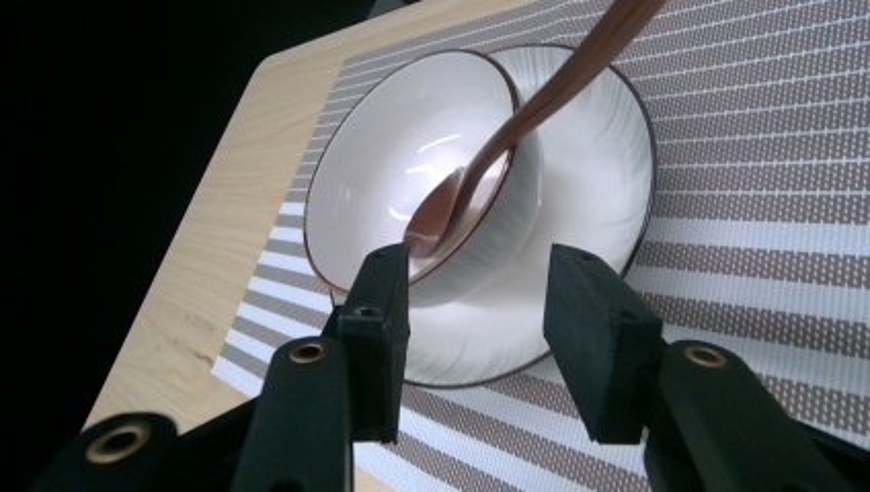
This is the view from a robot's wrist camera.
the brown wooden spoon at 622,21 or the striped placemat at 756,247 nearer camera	the brown wooden spoon
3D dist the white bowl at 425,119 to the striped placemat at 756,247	15.2 cm
